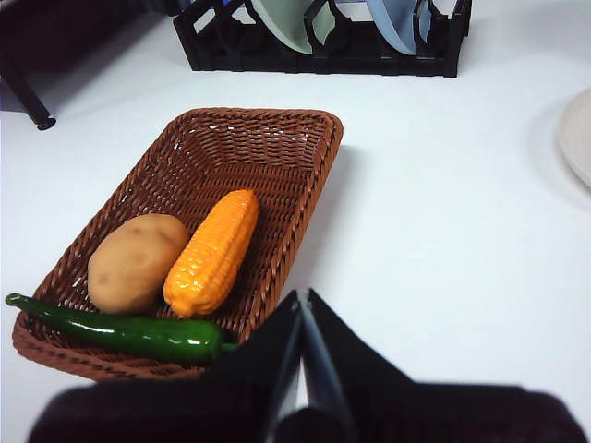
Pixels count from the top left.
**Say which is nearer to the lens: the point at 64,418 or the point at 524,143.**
The point at 64,418

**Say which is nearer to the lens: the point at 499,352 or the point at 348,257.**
The point at 499,352

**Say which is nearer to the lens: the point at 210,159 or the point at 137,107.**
The point at 210,159

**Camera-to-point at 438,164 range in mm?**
About 432 mm

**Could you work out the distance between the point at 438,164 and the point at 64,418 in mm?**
About 424 mm

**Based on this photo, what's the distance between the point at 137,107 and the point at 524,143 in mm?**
About 527 mm

